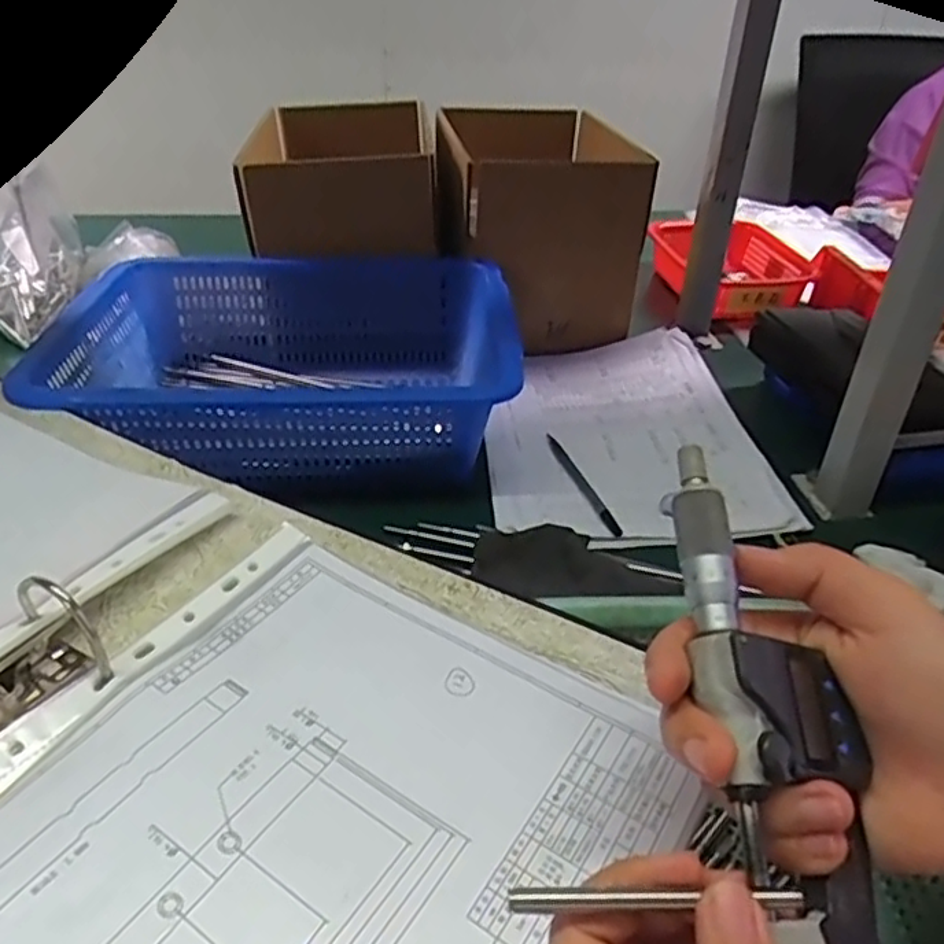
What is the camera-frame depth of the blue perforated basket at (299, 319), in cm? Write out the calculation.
Edges: (6, 374), (522, 374)
True size across the view ≈ 43.1 cm
Size in pixels = 522 - 6 = 516 px
Focal length ≈ 770 px
Distance from the camera = focal length × true size / size in pixels = 770 × 43.1 / 516 = 64.3 cm
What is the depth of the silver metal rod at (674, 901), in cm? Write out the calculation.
Edges: (507, 901), (805, 901)
True size across the view ≈ 8.1 cm
Size in pixels = 805 - 507 = 298 px
Distance from the camera = focal length × true size / size in pixels = 770 × 8.1 / 298 = 20.9 cm
